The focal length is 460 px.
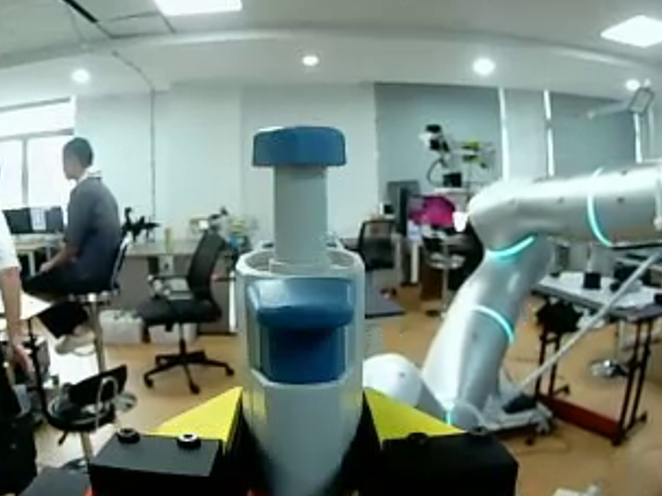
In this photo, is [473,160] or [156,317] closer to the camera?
[473,160]

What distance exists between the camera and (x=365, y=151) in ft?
17.59

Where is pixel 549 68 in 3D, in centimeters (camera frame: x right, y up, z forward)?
(244.2, 192.3, 443.9)

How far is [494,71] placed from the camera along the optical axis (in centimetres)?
465.6

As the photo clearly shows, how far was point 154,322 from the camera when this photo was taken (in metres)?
2.69

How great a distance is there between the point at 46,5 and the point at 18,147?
125.73 inches

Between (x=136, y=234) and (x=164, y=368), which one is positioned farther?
(x=136, y=234)

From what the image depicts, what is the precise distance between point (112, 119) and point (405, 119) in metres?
3.54

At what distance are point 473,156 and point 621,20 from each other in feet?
7.62

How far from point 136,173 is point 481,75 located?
4.20m

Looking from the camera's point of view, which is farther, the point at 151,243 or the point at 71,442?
the point at 151,243

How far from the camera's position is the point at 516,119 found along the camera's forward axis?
18.394 ft

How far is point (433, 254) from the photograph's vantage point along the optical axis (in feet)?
15.21

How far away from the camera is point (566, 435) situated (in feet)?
6.80

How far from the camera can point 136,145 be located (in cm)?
501.5

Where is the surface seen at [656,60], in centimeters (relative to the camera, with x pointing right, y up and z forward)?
(364.7, 197.9, 388.3)

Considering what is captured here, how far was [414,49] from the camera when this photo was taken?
13.026ft

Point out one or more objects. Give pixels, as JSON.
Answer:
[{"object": "pipette", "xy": [300, 328]}]
